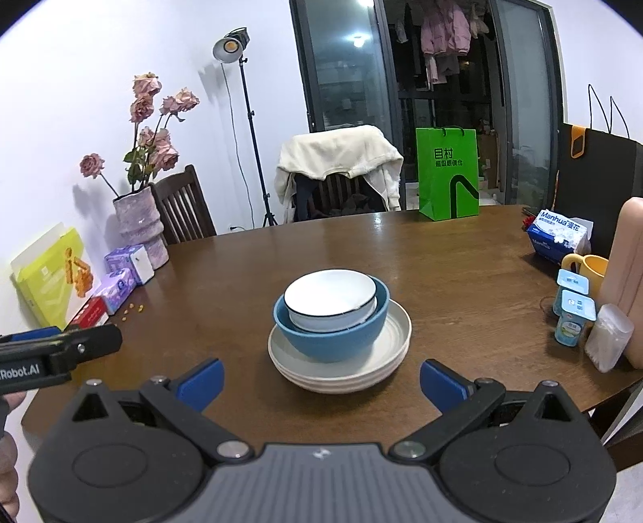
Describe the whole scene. A brown wooden table in a white-walled room holds stacked bowls and plates in the middle, with a vase of pink flowers, packages, bags and containers around the edges. Dark wooden chairs stand behind it, one draped with a cream cloth, and a lamp on a black stand is near the wall. Behind them, glass doors with dark frames open onto an area where clothes are hanging.
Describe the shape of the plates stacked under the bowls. Round and shallow
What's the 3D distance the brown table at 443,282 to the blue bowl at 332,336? Measured point to point, the brown table at 443,282 and the blue bowl at 332,336 are 32.8 centimetres apart.
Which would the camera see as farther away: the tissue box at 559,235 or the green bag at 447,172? From the camera's viewpoint, the farther of the tissue box at 559,235 and the green bag at 447,172 is the green bag.
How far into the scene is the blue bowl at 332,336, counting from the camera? The z-distance from the camera to the blue bowl at 332,336 is 31.9 centimetres.
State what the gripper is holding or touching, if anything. The gripper in the foreground is not holding anything.
